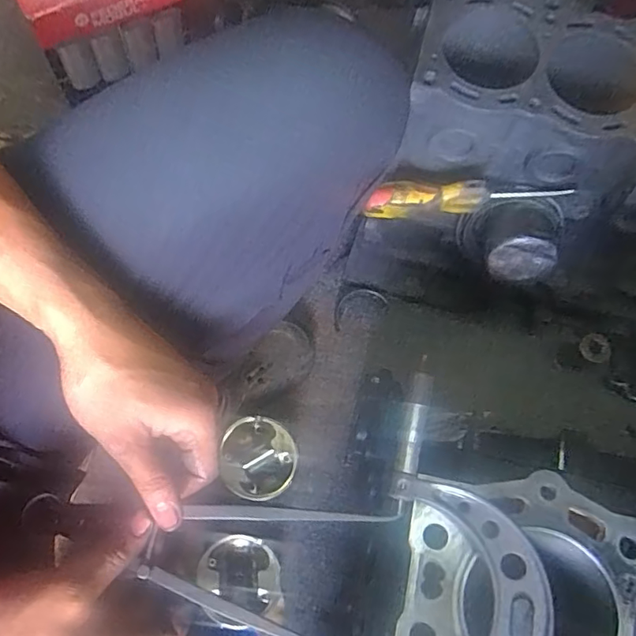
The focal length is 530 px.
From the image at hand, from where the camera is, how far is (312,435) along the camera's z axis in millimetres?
660

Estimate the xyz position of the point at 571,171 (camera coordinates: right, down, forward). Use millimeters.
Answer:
(232, -132, 539)

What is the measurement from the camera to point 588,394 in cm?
70.7

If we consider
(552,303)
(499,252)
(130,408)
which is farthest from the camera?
(552,303)

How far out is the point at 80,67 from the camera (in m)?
0.693

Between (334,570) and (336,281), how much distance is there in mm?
364

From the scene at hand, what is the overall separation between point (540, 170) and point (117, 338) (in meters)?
0.440

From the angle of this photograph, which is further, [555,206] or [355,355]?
[355,355]

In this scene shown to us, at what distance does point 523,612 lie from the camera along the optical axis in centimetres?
30.9

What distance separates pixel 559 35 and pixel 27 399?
0.540 m

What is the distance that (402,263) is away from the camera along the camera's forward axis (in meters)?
0.682

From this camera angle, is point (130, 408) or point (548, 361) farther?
point (548, 361)

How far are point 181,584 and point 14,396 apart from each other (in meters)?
0.161

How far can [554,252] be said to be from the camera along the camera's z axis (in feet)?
1.745

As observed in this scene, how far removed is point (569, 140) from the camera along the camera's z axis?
0.504 m

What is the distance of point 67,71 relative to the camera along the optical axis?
69.1 cm

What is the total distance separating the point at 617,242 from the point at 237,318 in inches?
17.32

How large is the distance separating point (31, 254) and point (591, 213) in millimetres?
523

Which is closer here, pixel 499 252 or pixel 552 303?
pixel 499 252

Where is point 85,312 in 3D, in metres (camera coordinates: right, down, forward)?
(-0.125, -0.002, 0.273)

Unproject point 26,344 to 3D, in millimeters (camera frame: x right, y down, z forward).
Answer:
(-194, 18, 331)

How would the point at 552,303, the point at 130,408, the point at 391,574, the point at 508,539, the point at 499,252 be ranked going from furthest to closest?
the point at 552,303, the point at 391,574, the point at 499,252, the point at 508,539, the point at 130,408

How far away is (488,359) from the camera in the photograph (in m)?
0.720
